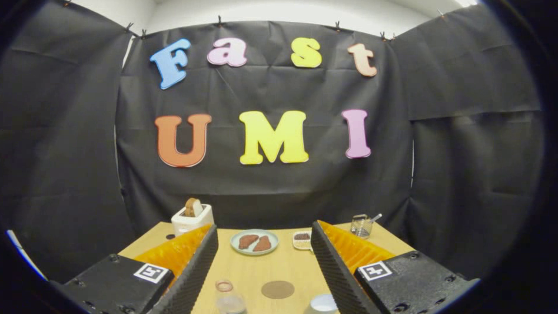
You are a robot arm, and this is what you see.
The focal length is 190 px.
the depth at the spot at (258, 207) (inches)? approx. 36.2 in
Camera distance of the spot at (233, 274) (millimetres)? approx. 492 mm
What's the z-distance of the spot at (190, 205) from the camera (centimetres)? approx. 67.8 cm
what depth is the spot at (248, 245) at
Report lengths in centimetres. approx. 68.0 cm
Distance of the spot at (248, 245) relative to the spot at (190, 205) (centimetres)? approx. 29.1 cm
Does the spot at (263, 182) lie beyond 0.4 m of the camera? yes
